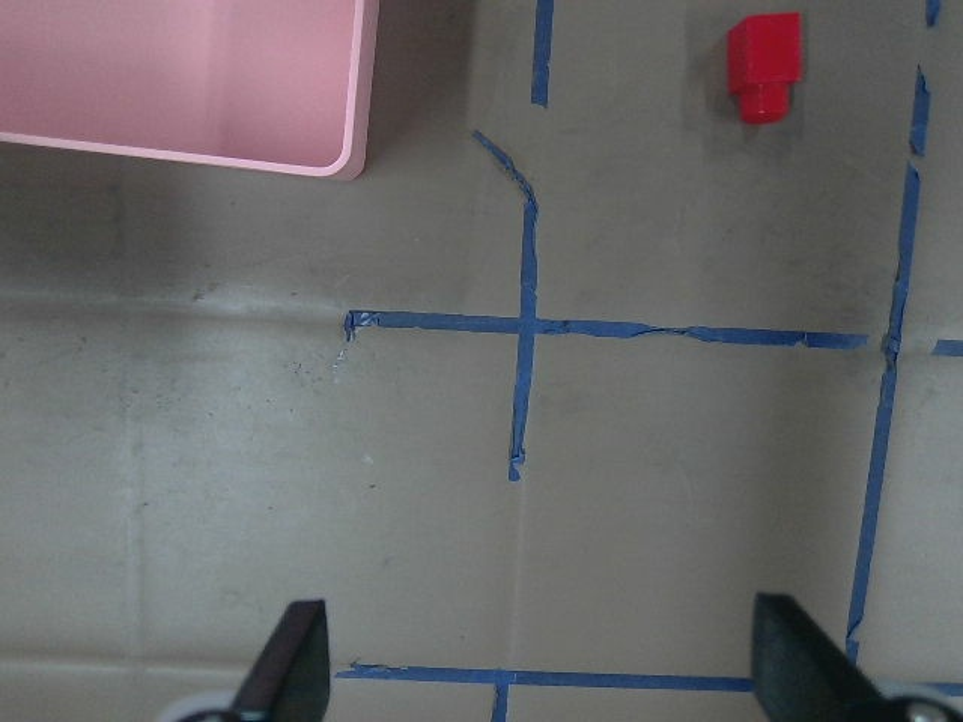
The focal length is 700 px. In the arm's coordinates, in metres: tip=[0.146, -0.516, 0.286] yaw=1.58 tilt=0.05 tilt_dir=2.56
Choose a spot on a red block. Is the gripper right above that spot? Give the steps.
Red block: at (765, 60)
Going straight down, the gripper lands at: (492, 419)
Error right in the picture: about 0.158 m
Error up in the picture: about 0.207 m
Picture right, in the arm's axes = (cos(yaw), sin(yaw)) = (cos(1.58), sin(1.58)) = (-0.009, 1.000)
Picture up, in the arm's axes = (-sin(yaw), cos(yaw)) = (-1.000, -0.009)
Move = error right * picture right + error up * picture up = 0.158 * (-0.009, 1.000) + 0.207 * (-1.000, -0.009) = (-0.208, 0.156) m
Goal = tip + move = (0.146, -0.516) + (-0.208, 0.156) = (-0.062, -0.360) m
Length of the move = sqrt((-0.208)^2 + 0.156^2) = 0.260 m
Lined up (within 0.02 m)? 0.260 >= 0.02, so no
